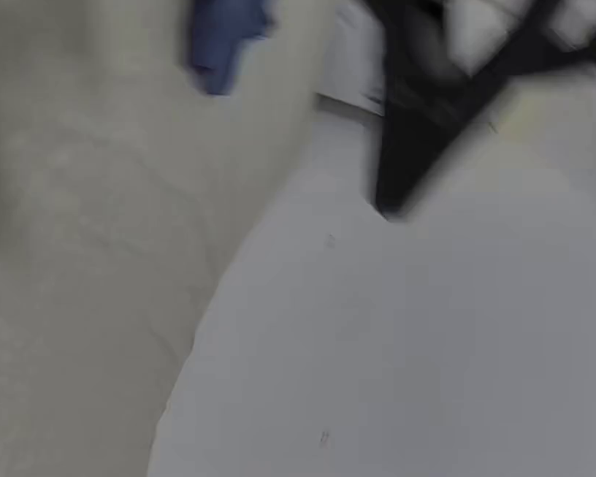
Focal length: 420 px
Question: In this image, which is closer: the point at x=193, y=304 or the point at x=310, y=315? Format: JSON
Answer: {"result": "point at x=193, y=304"}

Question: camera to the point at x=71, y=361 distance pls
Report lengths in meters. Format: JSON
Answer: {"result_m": 0.479}

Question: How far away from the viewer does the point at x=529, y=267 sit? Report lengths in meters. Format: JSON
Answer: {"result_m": 1.505}

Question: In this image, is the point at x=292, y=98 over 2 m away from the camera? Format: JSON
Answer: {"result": false}

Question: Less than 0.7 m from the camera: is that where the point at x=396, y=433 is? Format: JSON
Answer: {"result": false}

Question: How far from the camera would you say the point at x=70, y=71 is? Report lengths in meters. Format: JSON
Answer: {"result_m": 0.340}

